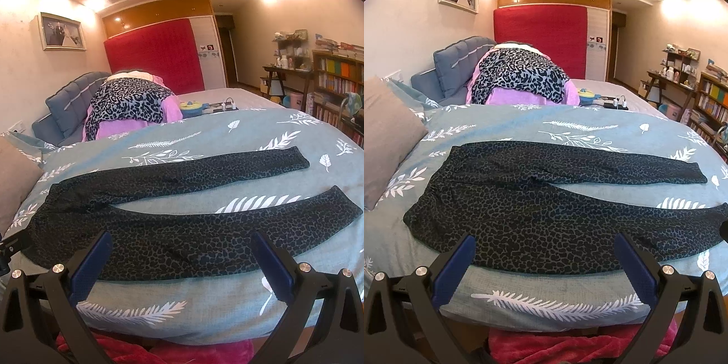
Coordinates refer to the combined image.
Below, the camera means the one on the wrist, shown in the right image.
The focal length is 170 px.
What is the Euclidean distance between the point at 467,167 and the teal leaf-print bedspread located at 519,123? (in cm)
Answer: 30.3 centimeters.
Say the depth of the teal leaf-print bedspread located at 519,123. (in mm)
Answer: 636 millimeters.
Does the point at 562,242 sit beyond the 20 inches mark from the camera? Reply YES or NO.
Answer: NO.
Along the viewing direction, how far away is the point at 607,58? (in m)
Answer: 2.961 meters.
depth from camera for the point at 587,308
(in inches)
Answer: 7.8 inches.
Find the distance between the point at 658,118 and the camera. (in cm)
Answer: 72.7 centimeters.
